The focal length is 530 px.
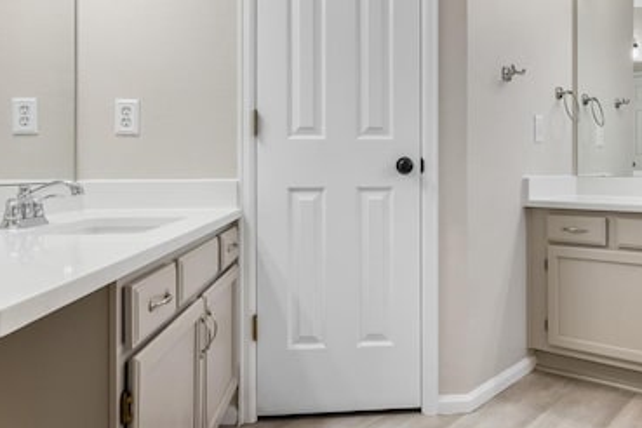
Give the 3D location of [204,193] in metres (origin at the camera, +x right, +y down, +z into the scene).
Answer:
(-0.40, -0.08, 1.99)

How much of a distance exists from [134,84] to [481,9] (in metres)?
1.32

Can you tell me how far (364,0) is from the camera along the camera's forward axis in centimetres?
191

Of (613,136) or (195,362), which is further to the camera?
(613,136)

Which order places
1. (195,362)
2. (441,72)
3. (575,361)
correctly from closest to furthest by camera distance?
(195,362)
(441,72)
(575,361)

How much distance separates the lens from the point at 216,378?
5.70 ft

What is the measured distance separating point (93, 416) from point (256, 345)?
1003 millimetres

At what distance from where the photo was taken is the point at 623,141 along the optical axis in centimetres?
239

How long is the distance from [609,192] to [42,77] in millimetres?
2399

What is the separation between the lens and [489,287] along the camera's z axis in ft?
7.04

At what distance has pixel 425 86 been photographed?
192 centimetres

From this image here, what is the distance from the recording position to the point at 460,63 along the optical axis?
1.92 m

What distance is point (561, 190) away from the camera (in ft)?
8.01

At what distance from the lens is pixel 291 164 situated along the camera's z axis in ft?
6.51

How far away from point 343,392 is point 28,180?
1.26 metres

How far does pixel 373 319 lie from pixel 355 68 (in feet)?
3.08

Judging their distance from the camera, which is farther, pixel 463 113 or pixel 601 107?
pixel 601 107

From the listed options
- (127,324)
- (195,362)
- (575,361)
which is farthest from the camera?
(575,361)

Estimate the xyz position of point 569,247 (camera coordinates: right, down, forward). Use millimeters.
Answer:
(1093, 152, 2211)

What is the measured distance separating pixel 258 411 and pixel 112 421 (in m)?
1.06

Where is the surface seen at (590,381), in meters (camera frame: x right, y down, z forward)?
(1.18, 0.74, 2.24)

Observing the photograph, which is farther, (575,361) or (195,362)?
(575,361)

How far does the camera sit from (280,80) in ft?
6.40
